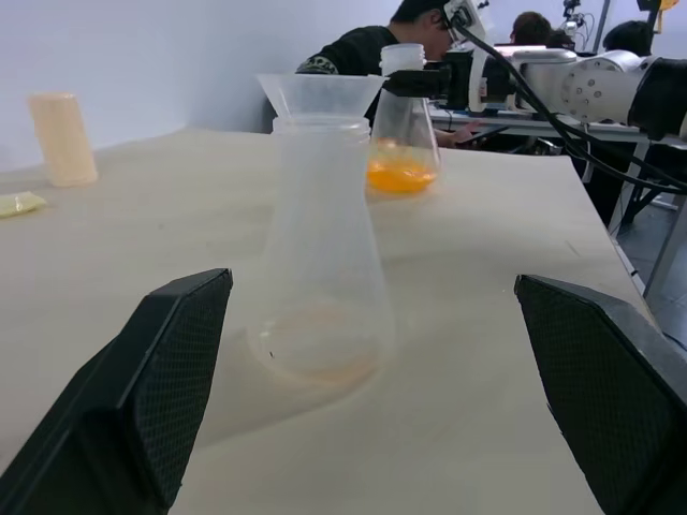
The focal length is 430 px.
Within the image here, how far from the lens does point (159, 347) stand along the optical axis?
0.209 ft

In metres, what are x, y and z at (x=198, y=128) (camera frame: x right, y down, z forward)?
(-0.278, -0.252, 0.811)

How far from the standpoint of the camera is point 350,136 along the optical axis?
0.17 meters

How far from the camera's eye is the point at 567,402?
0.08 meters

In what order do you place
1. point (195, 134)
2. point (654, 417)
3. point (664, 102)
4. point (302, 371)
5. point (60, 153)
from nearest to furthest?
point (654, 417), point (302, 371), point (664, 102), point (60, 153), point (195, 134)

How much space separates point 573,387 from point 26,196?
0.53 m

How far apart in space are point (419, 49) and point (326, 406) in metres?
0.33

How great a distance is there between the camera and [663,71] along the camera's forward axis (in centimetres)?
30.6

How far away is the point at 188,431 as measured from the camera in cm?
7.5

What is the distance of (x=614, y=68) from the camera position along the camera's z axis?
1.054 ft

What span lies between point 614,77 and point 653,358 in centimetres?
34.2

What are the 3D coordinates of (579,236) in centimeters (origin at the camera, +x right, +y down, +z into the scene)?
(21.8, -2.1, 38.8)

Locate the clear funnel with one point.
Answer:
[319,94]

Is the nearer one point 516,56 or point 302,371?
point 302,371

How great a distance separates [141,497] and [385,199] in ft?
1.38

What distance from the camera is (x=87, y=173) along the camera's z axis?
0.50 metres

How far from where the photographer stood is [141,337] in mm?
66

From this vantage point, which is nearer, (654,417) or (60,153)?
(654,417)
